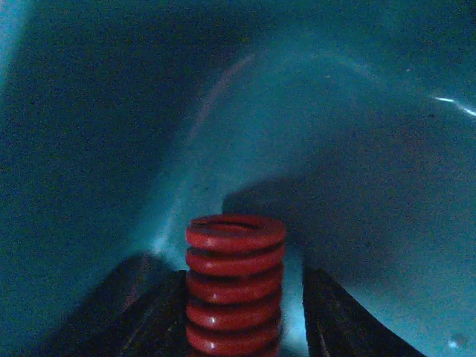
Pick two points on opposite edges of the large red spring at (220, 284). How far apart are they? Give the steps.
Actual size ≈ 2.8 cm
Endpoints: (187, 284), (281, 285)
Apparent size = √((281 - 187)² + (285 - 284)²) = 94 px
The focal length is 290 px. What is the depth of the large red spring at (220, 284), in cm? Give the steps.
Distance from the camera = focal length × actual size / apparent size = 290 × 2.8 / 94 = 8.6 cm
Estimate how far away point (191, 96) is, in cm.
8.8
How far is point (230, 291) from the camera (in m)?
0.08
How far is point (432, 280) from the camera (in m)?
0.09
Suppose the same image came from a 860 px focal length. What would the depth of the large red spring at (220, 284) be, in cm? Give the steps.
Distance from the camera = focal length × actual size / apparent size = 860 × 2.8 / 94 = 25.6 cm
